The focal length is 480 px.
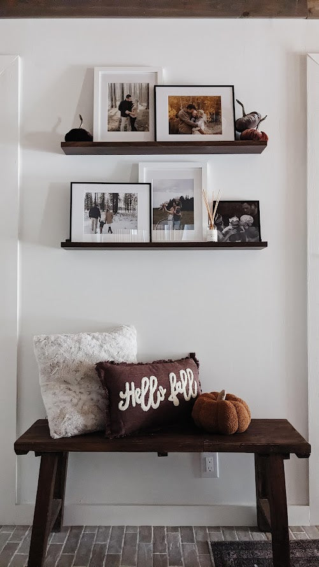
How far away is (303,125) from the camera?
2.34 metres

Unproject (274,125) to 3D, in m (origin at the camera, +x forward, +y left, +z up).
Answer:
(2.35, -0.56, 0.77)

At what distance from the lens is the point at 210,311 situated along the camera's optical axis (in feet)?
7.66

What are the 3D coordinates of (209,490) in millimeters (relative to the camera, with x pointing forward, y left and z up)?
(2287, -235, -978)

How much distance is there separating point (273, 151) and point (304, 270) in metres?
0.60

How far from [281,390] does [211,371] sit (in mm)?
347

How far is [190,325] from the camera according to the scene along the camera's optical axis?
7.65 feet

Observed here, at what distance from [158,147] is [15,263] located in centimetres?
87

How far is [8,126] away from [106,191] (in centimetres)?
58

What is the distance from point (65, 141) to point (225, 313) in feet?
3.62

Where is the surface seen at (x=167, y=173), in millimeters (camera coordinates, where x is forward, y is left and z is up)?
(2309, -37, 525)

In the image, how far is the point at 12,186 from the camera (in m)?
2.31

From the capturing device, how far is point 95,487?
2.29m

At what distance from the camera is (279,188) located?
2.34 m

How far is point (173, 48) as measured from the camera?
235cm

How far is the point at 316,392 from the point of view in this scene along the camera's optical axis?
2295 millimetres

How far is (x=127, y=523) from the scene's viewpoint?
2258 millimetres

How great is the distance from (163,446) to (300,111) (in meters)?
1.68
